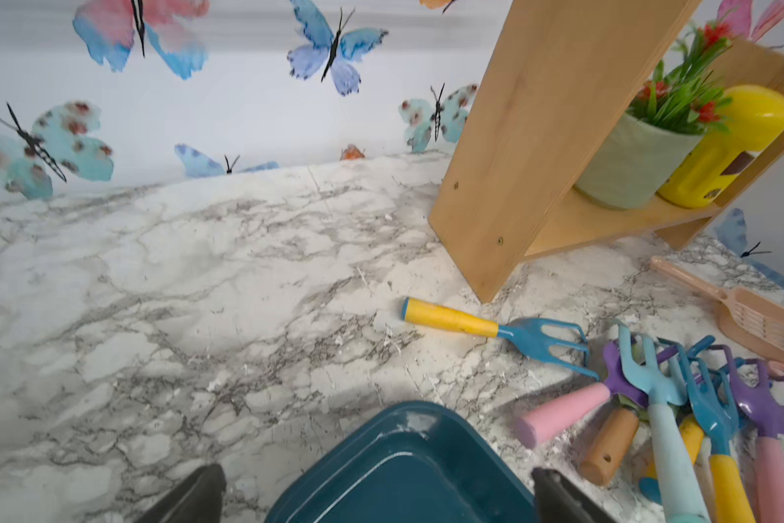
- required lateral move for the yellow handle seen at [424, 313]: right
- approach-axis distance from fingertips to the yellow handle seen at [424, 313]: 24 cm
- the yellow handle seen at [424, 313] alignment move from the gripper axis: right by 5 cm, down by 8 cm
